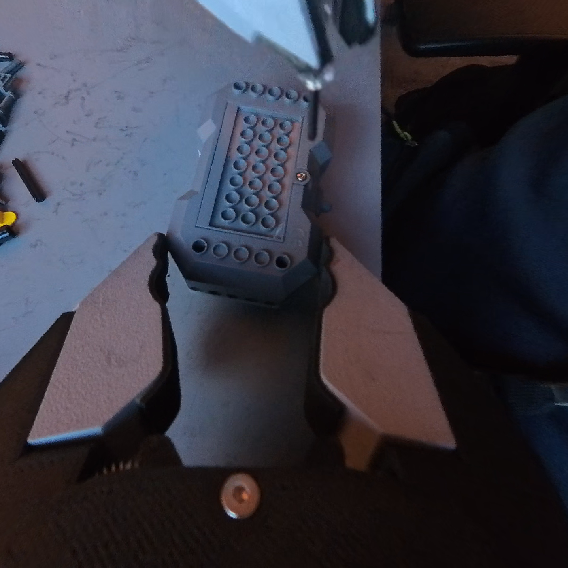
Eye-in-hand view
I need to know which is nearer the camera, the table at pixel (91,90) or the black pin at pixel (28,180).
black pin

Depth reading at the dark grey studded block at pixel (248,188), in m? Digits only.
0.13

Calculate the distance from the small brass-coloured screw at pixel (302,176) to the dark grey studded block at pixel (248,188). [m] Digits only.
0.02

How far into the scene is pixel (315,178), counting from the camera, in m? Digits only.
0.14

